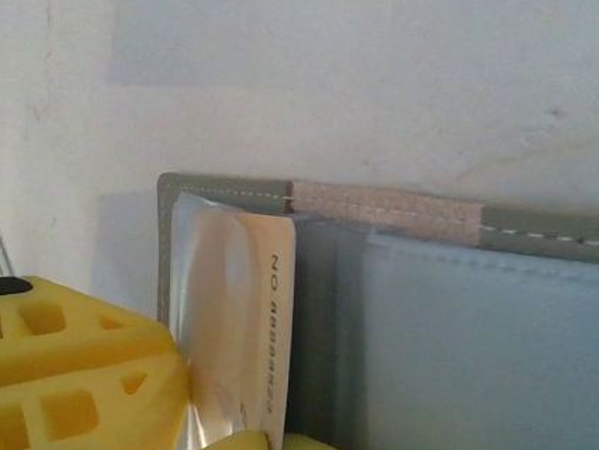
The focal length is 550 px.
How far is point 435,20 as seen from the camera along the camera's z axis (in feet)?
0.253

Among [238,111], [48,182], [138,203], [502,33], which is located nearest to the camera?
[502,33]

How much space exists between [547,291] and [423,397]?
0.084 ft

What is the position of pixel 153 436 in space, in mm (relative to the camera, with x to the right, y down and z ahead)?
(-29, 43, 107)

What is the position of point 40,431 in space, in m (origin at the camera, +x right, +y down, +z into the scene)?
(-0.048, 0.038, 0.096)

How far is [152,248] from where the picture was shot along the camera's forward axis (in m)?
0.167

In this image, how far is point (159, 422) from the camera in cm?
10.9

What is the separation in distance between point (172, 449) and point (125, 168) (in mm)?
98

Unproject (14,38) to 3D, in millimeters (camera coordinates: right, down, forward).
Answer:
(-164, -107, 314)

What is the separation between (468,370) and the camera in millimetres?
75

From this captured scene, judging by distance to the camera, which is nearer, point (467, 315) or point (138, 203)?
point (467, 315)

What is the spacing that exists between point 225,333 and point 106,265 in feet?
0.385

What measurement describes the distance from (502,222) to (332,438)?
0.050 meters

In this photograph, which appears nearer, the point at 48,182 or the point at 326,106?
the point at 326,106

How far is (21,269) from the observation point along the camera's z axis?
366 millimetres

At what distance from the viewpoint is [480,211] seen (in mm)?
73

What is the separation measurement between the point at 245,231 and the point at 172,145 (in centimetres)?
6.1

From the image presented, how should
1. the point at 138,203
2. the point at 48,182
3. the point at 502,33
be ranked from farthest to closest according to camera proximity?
the point at 48,182 > the point at 138,203 > the point at 502,33

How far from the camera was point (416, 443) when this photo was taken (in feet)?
0.269

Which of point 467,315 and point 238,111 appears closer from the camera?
point 467,315

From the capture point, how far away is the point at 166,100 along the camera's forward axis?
149 millimetres

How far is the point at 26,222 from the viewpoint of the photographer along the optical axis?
0.339 meters
